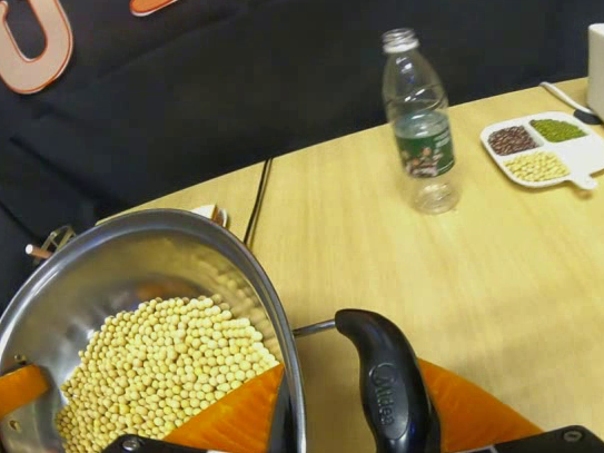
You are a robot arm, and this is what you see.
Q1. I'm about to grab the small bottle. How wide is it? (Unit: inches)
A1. 2.0

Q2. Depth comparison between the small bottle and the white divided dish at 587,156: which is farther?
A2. white divided dish

